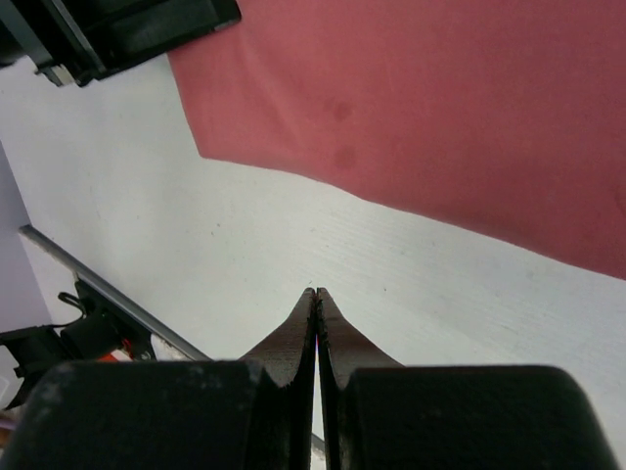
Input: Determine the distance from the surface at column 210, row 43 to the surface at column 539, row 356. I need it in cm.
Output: 24.8 cm.
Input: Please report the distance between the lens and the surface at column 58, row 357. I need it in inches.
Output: 18.9 in.
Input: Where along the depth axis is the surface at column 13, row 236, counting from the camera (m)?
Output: 0.679 m.
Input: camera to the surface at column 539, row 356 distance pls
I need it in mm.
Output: 200 mm.
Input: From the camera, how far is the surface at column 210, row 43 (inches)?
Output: 8.5 in.
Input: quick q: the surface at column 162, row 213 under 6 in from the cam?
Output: No.
